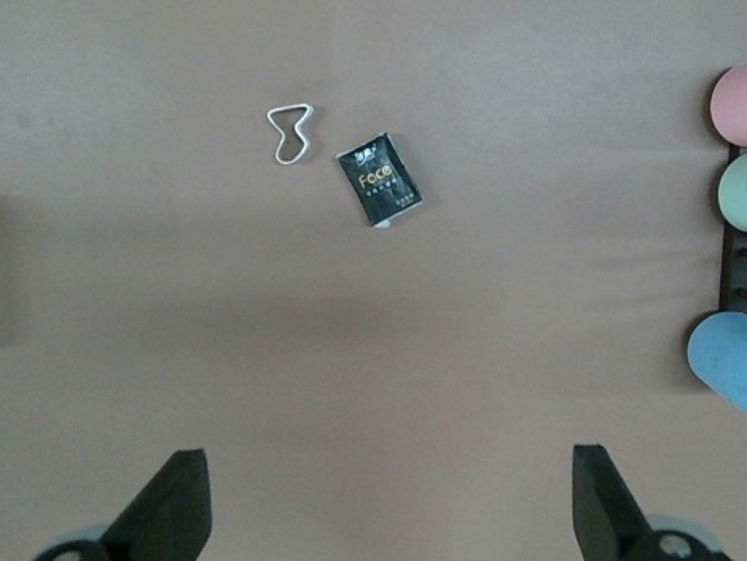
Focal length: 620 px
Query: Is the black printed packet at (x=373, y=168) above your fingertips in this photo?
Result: Yes.
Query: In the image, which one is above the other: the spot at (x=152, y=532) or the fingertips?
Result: The fingertips appear above the spot at (x=152, y=532) in the image.
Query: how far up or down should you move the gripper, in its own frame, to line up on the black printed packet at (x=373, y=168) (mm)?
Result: Go 72 mm up.
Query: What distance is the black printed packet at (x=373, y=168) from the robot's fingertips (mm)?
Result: Something like 423 mm.
